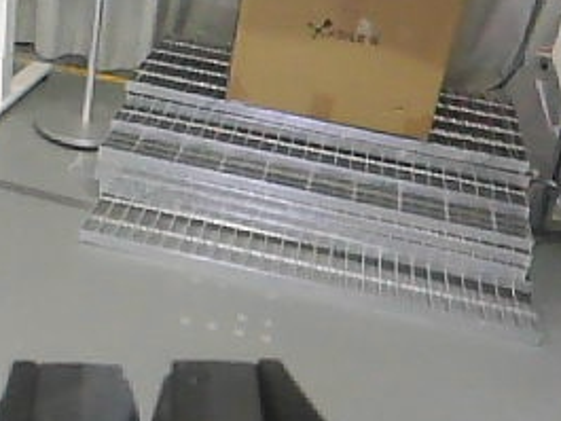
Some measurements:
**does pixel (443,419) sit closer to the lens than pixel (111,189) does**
Yes.

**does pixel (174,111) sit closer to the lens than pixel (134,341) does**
No.

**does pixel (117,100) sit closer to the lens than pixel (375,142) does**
No.

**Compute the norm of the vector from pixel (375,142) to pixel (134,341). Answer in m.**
About 0.85 metres.

